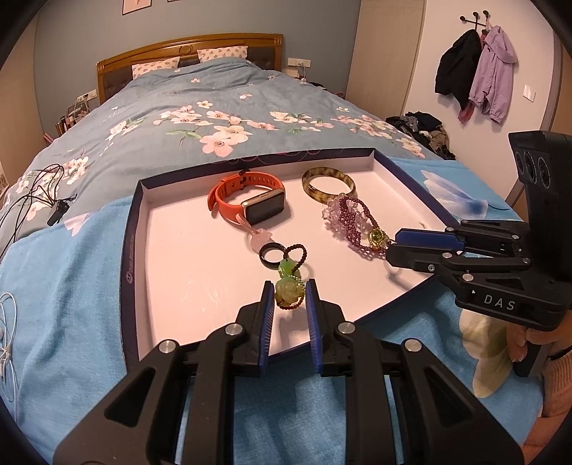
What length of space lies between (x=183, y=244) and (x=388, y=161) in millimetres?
260

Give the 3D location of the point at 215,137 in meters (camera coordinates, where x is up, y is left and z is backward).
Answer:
(0.201, 0.159, -0.428)

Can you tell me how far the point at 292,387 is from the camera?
107mm

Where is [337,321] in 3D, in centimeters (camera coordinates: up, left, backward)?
(-3.9, -2.1, -8.8)

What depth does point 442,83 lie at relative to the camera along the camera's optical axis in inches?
39.89

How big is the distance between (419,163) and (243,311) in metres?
0.396

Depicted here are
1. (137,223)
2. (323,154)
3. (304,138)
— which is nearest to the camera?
(137,223)

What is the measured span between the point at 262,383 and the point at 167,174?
20.1cm

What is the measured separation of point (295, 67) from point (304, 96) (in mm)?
1328

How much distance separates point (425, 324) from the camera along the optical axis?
13.9 cm

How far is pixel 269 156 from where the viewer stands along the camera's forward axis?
229 millimetres

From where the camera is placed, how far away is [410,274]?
0.172 m

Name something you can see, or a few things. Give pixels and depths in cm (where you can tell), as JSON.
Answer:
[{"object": "shallow white tray", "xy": [171, 250], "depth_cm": 16.5}, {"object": "brown bangle", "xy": [328, 184]}, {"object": "black ring", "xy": [271, 254]}, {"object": "purple bead bracelet", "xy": [352, 225]}, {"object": "green jade flower pendant", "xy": [288, 291], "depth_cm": 12.2}, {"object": "blue floral duvet", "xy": [214, 118]}]

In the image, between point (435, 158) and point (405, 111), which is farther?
point (405, 111)

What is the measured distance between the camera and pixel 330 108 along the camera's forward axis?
34.15 inches

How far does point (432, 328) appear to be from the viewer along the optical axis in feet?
0.447

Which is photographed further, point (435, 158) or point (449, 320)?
point (435, 158)

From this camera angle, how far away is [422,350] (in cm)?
6.0
